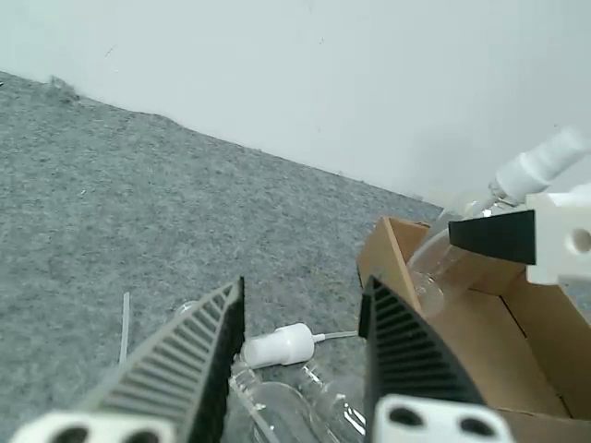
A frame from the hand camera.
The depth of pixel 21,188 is 35.9 cm.
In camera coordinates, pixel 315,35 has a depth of 46.7 cm.
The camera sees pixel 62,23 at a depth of 46.7 cm.
